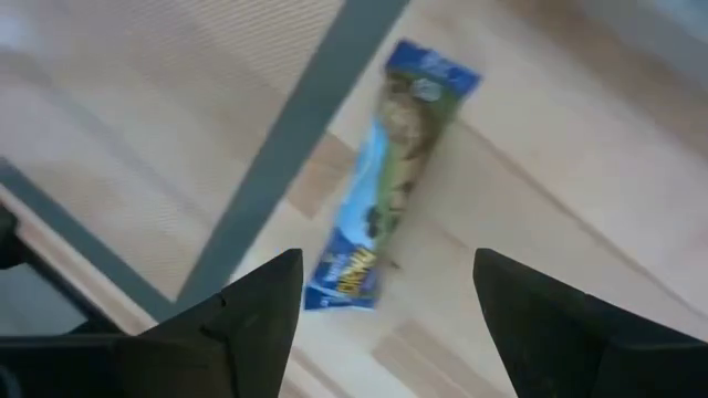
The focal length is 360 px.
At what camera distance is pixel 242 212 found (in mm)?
206

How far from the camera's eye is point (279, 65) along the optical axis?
0.575ft

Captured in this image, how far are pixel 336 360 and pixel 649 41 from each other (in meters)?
0.214

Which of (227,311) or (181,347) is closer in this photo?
(181,347)

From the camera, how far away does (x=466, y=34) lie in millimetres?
148

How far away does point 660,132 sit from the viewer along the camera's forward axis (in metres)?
0.138

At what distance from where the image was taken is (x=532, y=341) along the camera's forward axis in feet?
0.254

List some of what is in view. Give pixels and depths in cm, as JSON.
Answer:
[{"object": "blue granola bar", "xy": [389, 178], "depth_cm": 15.8}]

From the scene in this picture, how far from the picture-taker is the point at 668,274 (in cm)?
15.2

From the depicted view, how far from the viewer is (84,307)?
276mm

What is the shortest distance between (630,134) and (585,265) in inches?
2.33

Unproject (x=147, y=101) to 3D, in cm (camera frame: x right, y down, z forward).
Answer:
(-11.8, -5.7, 20.4)

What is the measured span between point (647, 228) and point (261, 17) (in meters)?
0.195

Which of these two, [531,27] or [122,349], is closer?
[122,349]

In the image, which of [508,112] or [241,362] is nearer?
[241,362]

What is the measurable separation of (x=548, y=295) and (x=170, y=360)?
7.0cm

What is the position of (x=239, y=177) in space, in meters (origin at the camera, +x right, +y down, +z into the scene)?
(-0.064, -0.013, 0.200)

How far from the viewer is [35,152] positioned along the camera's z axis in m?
0.242
